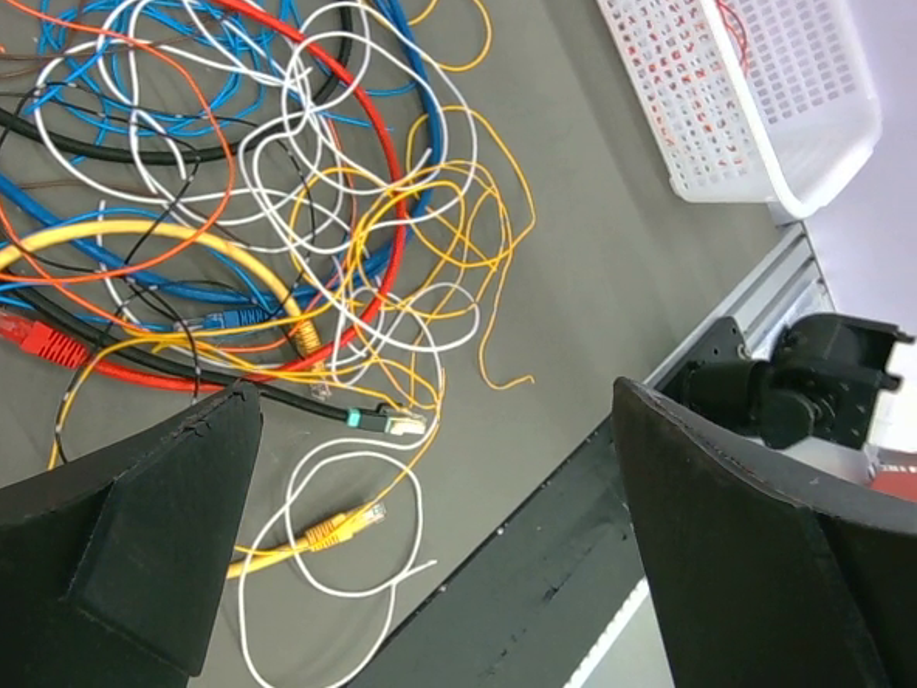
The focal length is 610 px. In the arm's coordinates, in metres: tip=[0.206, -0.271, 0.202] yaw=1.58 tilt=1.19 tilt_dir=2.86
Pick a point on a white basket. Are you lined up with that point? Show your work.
White basket: pixel (666, 22)
Going straight down, the gripper lands at: (222, 423)
Gap right in the image ≈ 0.293 m
Gap up in the image ≈ 0.311 m
Image right, in the arm's axes = (cos(yaw), sin(yaw)) = (cos(1.58), sin(1.58)) = (-0.009, 1.000)
Image up, in the arm's axes = (-sin(yaw), cos(yaw)) = (-1.000, -0.009)
Move = gap right * image right + gap up * image up = 0.293 * (-0.009, 1.000) + 0.311 * (-1.000, -0.009) = (-0.314, 0.290) m
Goal = tip + move = (0.206, -0.271) + (-0.314, 0.290) = (-0.108, 0.019) m
Length of the move = sqrt((-0.314)^2 + 0.290^2) = 0.427 m
Lined up (within 0.02 m)? 0.427 >= 0.02, so no
